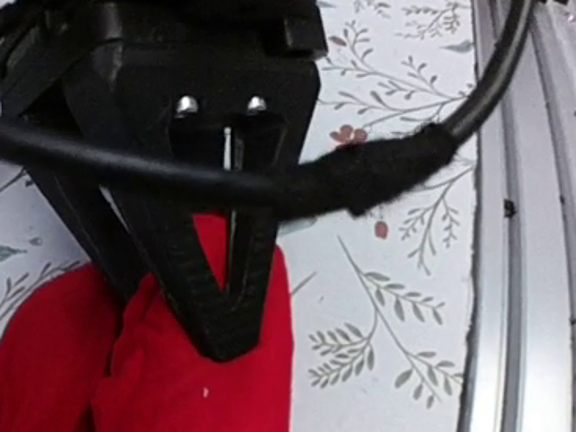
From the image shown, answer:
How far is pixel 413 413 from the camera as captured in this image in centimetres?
15.4

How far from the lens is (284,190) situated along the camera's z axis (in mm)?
65

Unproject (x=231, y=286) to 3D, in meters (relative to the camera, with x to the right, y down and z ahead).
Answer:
(-0.014, 0.018, 0.135)

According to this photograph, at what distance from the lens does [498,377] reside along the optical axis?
16.5cm

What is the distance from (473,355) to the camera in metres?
0.170

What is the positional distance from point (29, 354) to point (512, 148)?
0.221 metres

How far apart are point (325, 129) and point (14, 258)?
13.7 cm

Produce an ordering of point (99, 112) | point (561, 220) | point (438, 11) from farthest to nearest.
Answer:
1. point (438, 11)
2. point (561, 220)
3. point (99, 112)

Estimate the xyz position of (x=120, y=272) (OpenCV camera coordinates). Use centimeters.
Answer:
(-4.5, 1.5, 13.9)

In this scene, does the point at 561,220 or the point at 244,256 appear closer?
the point at 244,256

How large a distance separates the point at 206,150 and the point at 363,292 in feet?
0.242

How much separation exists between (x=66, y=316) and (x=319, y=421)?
80 millimetres

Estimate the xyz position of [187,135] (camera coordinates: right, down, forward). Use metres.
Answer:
(-0.027, -0.022, 0.140)

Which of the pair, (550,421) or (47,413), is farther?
(550,421)

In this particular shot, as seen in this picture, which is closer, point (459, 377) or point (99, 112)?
point (99, 112)

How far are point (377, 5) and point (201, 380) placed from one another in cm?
26.6

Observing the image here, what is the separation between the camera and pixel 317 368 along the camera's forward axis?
0.526 ft

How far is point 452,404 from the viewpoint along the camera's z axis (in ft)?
0.516

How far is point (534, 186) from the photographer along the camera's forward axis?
0.743 ft

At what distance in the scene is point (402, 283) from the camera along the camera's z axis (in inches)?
7.25

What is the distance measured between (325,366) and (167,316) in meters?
0.058

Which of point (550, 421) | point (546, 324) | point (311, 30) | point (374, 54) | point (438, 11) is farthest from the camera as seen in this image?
point (438, 11)

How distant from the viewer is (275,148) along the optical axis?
13.7 cm
